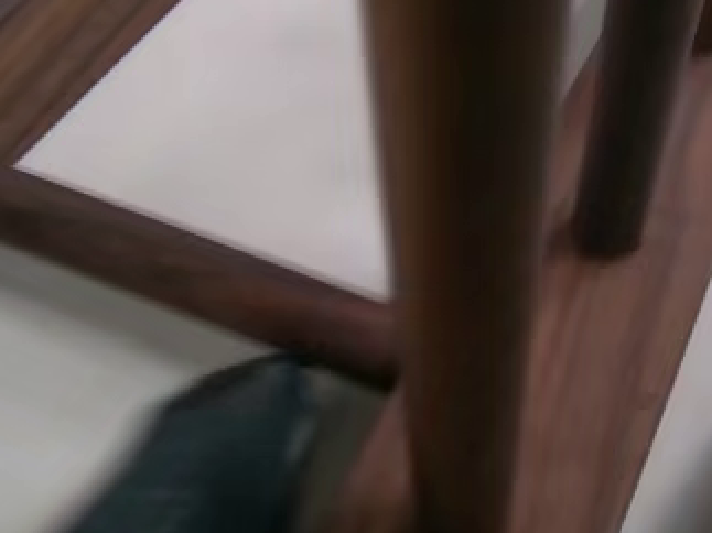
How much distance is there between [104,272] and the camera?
0.370ft

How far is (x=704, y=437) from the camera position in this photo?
3.72 inches

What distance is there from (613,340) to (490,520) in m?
0.029

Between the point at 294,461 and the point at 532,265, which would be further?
the point at 294,461

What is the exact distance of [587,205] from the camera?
0.311 ft

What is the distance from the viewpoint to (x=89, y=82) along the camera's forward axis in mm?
147

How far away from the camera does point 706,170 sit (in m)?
0.105

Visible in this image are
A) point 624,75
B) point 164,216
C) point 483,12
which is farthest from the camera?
point 164,216

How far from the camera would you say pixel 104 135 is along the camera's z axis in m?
0.137

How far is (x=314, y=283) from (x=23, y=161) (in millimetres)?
56

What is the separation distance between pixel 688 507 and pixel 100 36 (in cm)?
11.5

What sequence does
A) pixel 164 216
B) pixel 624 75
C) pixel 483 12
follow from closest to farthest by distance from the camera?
pixel 483 12
pixel 624 75
pixel 164 216

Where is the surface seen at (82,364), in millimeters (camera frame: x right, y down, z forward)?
(-32, 12, 108)

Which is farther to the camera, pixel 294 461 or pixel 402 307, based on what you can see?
pixel 294 461

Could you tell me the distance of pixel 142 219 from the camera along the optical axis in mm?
116

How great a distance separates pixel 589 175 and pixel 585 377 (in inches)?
0.87

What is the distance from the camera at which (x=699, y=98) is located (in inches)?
4.38

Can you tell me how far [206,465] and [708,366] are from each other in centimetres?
6.1

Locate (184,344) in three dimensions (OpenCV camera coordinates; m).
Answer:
(-0.021, 0.010, 0.110)

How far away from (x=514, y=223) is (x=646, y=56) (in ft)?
0.126

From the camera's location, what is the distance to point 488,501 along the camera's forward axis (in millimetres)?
68

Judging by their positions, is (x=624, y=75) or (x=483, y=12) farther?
(x=624, y=75)

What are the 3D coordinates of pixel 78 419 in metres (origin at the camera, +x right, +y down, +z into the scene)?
(-0.031, 0.017, 0.102)
